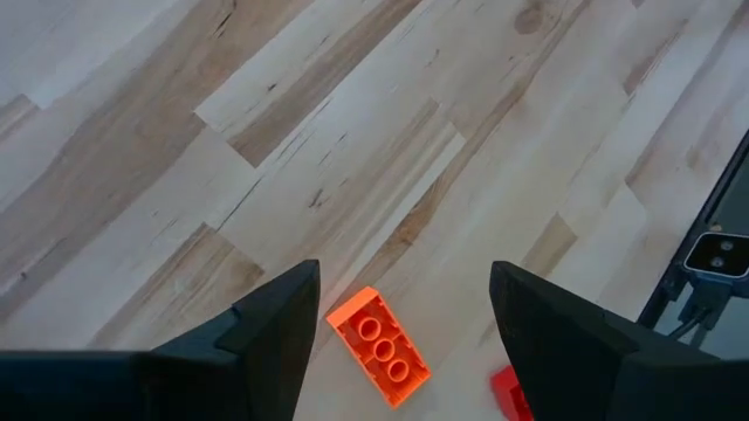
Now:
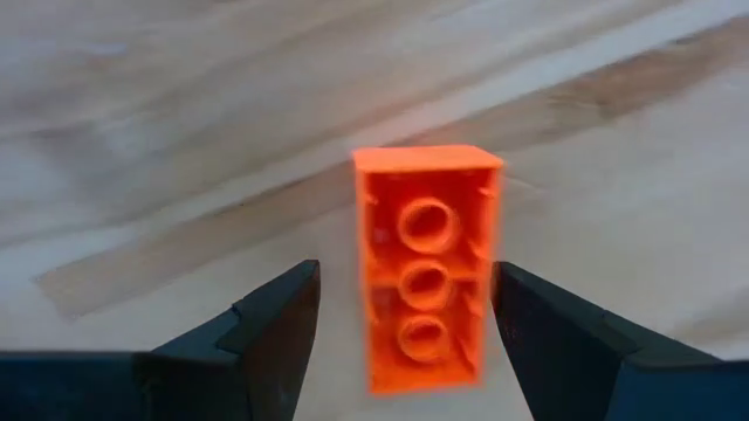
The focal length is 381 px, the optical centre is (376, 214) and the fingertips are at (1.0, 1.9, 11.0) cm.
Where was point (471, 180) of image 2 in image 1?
[374, 302]
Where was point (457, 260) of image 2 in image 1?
[390, 332]
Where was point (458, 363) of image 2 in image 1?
[418, 370]
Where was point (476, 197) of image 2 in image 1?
[380, 306]
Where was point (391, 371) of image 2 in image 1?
[395, 393]
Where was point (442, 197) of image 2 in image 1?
[368, 314]
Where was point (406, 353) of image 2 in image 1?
[395, 381]
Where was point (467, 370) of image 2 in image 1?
[424, 371]
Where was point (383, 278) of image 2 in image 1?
[367, 358]
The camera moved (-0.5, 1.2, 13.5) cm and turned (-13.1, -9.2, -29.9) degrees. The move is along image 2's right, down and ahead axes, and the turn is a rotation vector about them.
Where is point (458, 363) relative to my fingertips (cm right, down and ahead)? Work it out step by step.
Same point in image 1: (418, 370)
Lens distortion: small
With the camera's turn undone = (418, 370) rotated by (13.1, 9.2, 29.9) degrees = (415, 296)
Shift in y = 296 − 363 = -67 px
Pixels from centre = 296 − 214 = 82 px
Depth = (focal length × move down − pixels from centre × move ahead) ÷ shift = (381 × 1.2 − 82 × 13.5) ÷ (-67) = (457.2 − 1107) ÷ (-67) = -649.8 ÷ (-67) = 9.7 cm
Right of the camera = (x − centre x) × depth ÷ focal length = (458 − 376) × 9.7 ÷ 381 = 2.1 cm
Down from the camera = (y − centre y) × depth ÷ focal length = (363 − 214) × 9.7 ÷ 381 = 3.8 cm
From the fingertips = (right, down, depth) − fingertips = (2.1, 3.8, 9.7) − (1.0, 1.9, 11.0) = (1.1, 1.9, -1.3) cm
Is that point where the fingertips would close? maybe
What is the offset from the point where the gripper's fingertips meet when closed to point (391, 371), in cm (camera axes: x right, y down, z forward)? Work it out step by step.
Same point in image 1: (395, 393)
Lens distortion: small
With the camera's turn undone = (395, 393) rotated by (13.1, 9.2, 29.9) degrees = (386, 301)
Shift in y = 301 − 371 = -70 px
Pixels from centre = 301 − 214 = 87 px
Depth = (focal length × move down − pixels from centre × move ahead) ÷ shift = (381 × 1.2 − 87 × 13.5) ÷ (-70) = (457.2 − 1174.5) ÷ (-70) = -717.3 ÷ (-70) = 10.2 cm
Right of the camera = (x − centre x) × depth ÷ focal length = (391 − 376) × 10.2 ÷ 381 = 0.4 cm
Down from the camera = (y − centre y) × depth ÷ focal length = (371 − 214) × 10.2 ÷ 381 = 4.2 cm
From the fingertips = (right, down, depth) − fingertips = (0.4, 4.2, 10.2) − (1.0, 1.9, 11.0) = (-0.6, 2.3, -0.8) cm
Is that point where the fingertips would close? no
